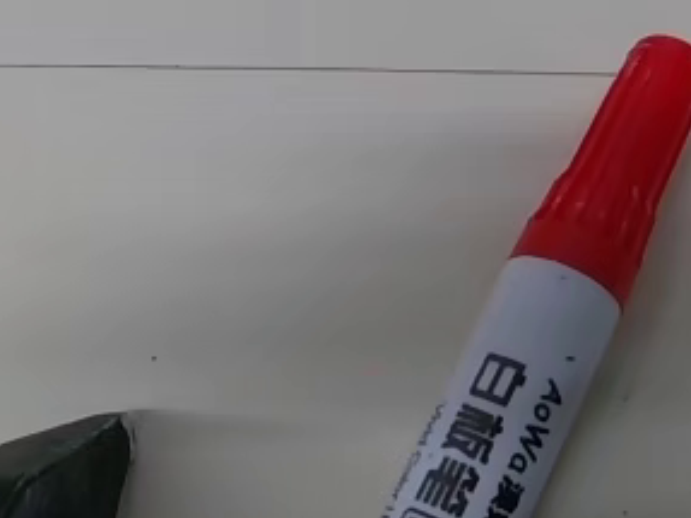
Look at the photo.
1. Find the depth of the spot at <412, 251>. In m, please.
0.113 metres.
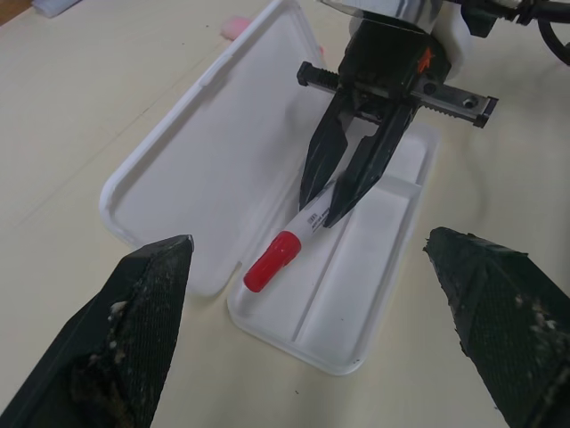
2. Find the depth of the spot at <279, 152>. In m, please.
0.251 metres.
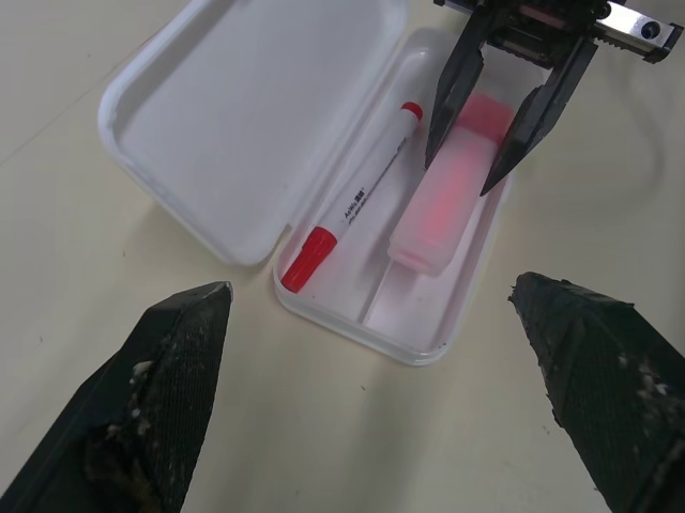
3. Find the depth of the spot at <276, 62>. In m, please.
0.189 metres.
